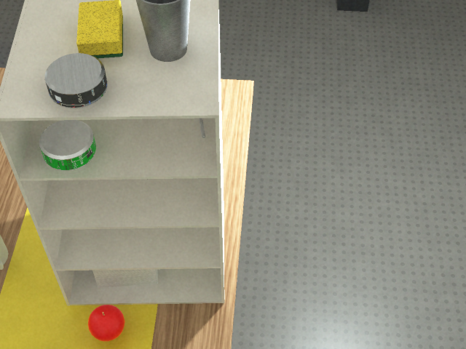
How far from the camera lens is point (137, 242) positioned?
4.343 feet

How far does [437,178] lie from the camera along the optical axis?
2523mm

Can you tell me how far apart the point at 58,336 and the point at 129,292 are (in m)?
0.16

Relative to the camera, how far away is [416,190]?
98.02 inches

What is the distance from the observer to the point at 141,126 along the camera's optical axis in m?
1.14

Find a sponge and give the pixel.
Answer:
(100, 29)

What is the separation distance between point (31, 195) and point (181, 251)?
1.026 feet

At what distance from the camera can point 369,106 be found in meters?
2.75

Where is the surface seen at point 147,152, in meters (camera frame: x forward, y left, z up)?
(1.106, 0.138, 0.036)

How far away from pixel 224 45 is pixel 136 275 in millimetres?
1784

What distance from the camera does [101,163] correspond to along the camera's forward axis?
1091 mm

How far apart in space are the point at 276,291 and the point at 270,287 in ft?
0.08

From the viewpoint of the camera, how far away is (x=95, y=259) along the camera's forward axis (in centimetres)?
129.9

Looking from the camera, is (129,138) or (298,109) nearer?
(129,138)

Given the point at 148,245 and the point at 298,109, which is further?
the point at 298,109

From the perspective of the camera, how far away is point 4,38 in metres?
3.03

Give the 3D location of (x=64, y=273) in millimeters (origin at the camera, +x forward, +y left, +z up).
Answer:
(1355, 333, -195)

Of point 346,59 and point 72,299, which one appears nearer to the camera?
point 72,299
